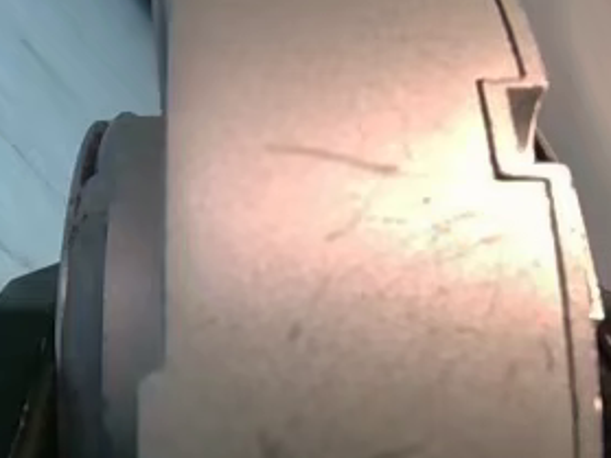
The distance between the camera and the motor housing near (351, 347) comes out to 6.2 cm.
From where the picture was taken, the point at (305, 143) is about 6.8 cm away.
Measured in 3D, the distance from the motor housing near (351, 347) to the point at (480, 413) is 1.0 cm.
Measured point to point, the point at (395, 97) and the point at (393, 358) are 2.2 cm apart.
The point at (200, 415) lies at roughly 6.0 cm from the camera.
Seen from the camera, the point at (393, 358) lies at a depth of 6.3 cm.
The distance separating the point at (200, 415) and the point at (568, 439) is roughly 2.7 cm.
The picture puts the point at (395, 97) at a depth of 7.1 cm.
